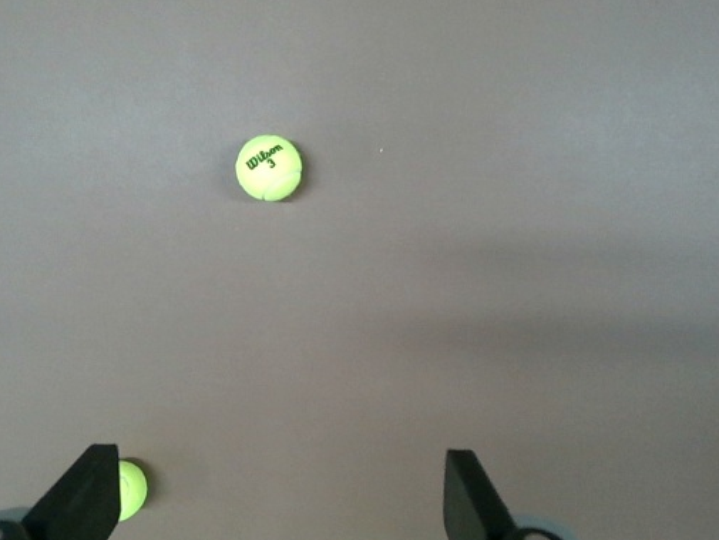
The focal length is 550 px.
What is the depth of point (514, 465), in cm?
65.5
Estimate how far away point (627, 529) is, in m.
0.663
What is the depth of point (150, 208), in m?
0.623
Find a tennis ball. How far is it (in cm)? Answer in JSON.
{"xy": [266, 165], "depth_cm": 55.6}
